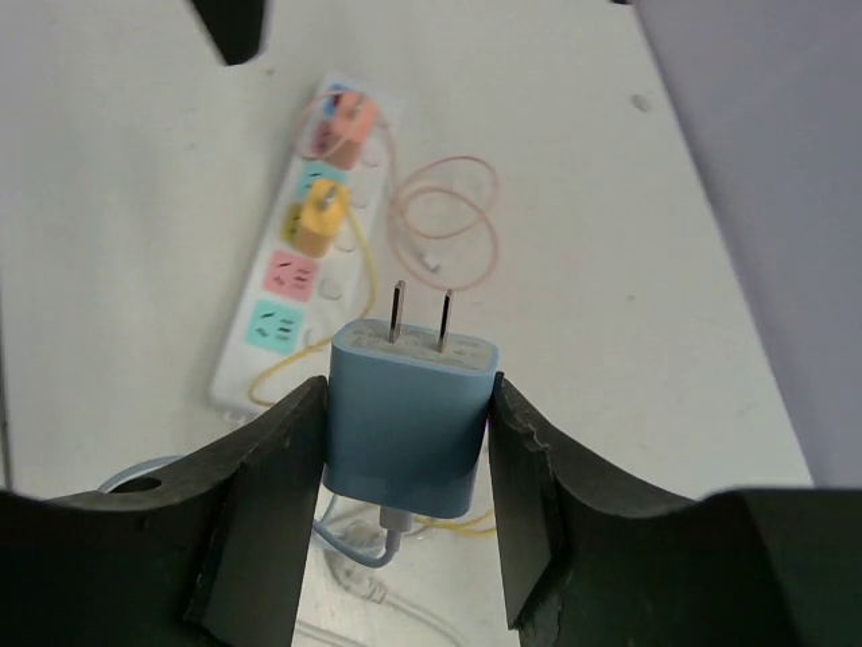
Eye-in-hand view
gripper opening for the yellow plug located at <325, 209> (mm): 28
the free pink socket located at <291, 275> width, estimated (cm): 4
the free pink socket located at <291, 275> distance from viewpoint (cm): 39
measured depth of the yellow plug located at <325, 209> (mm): 367
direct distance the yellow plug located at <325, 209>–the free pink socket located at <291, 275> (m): 0.06
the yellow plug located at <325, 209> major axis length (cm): 6
